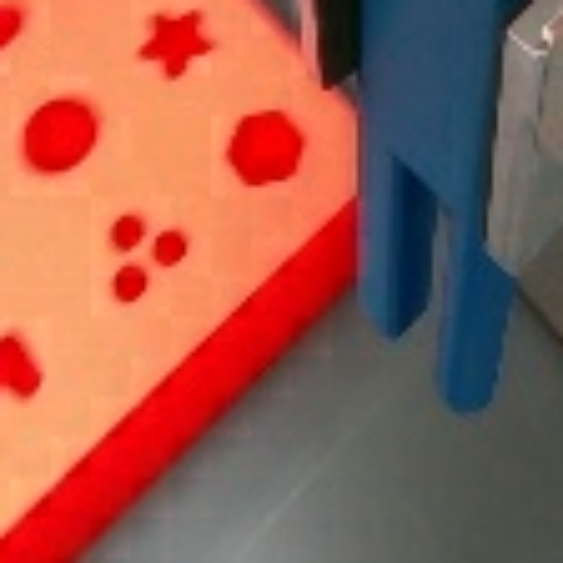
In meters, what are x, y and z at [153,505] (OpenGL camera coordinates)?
(-0.054, -0.073, -0.352)

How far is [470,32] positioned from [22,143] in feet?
0.982

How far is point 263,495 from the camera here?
0.349 meters

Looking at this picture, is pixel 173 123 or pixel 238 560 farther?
pixel 173 123

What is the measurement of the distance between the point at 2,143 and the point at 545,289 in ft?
0.844

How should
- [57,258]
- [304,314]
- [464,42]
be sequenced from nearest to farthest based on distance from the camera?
1. [464,42]
2. [57,258]
3. [304,314]

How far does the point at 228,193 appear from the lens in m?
0.356

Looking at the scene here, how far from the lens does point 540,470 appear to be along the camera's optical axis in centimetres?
33.9

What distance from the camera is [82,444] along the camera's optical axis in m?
0.312

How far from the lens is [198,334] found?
327 mm

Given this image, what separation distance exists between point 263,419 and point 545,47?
0.277 m

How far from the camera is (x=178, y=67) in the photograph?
39.1cm

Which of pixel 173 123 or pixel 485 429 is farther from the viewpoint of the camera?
pixel 173 123

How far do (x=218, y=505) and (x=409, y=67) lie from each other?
0.794ft

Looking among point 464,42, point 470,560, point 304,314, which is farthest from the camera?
point 304,314

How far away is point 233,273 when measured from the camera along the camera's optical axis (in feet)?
1.108

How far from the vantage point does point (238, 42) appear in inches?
15.55

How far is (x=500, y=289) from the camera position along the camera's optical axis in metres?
0.154

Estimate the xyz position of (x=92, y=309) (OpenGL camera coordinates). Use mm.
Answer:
(-76, -9, -337)

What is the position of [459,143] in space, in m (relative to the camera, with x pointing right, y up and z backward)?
(0.030, 0.018, -0.131)

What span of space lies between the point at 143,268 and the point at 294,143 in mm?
80

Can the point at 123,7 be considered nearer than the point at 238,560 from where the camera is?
No

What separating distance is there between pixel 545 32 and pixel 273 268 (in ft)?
0.792
